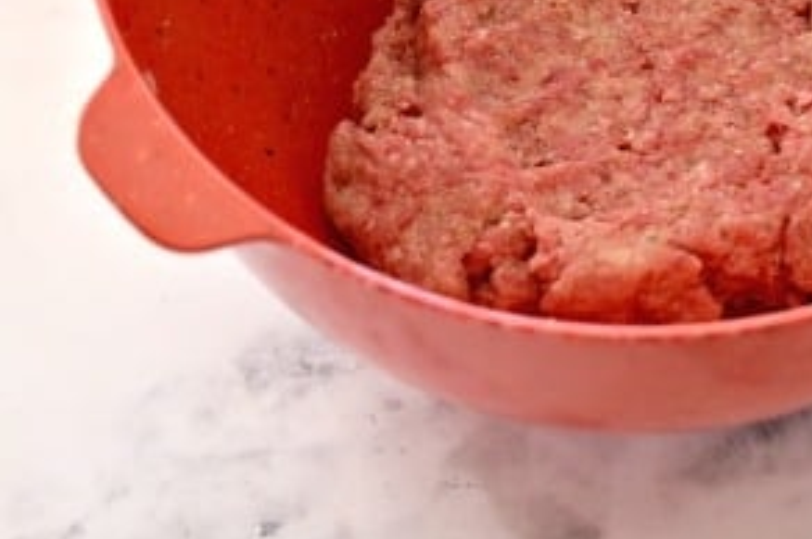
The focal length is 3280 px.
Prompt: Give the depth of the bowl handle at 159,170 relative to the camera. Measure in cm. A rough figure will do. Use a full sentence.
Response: In camera coordinates, the bowl handle at 159,170 has a depth of 81 cm.

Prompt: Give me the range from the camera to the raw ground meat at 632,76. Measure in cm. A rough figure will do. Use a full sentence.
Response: In this image, the depth of the raw ground meat at 632,76 is roughly 96 cm.

